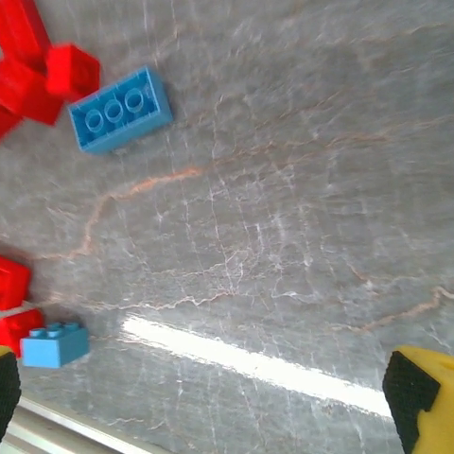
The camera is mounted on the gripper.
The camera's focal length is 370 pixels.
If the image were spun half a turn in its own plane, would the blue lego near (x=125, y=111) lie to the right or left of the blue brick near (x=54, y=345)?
left
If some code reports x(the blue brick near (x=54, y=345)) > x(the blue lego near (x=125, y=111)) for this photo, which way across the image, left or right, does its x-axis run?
left
